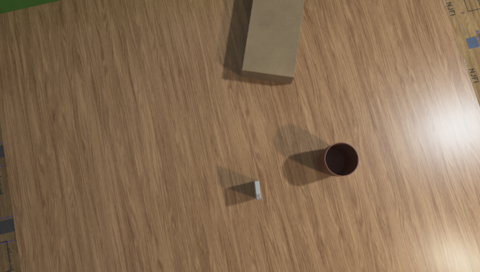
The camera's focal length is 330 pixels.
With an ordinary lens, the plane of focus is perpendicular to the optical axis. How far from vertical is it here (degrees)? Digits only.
82
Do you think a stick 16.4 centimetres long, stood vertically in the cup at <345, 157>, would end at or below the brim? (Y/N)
N
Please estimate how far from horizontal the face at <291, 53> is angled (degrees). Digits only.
0
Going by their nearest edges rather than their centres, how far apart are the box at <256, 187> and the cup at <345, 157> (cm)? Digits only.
13.5
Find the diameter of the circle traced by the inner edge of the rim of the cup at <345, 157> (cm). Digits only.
6.5
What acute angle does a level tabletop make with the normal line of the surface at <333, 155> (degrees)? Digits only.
90
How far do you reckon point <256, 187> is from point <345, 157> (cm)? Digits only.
21.4
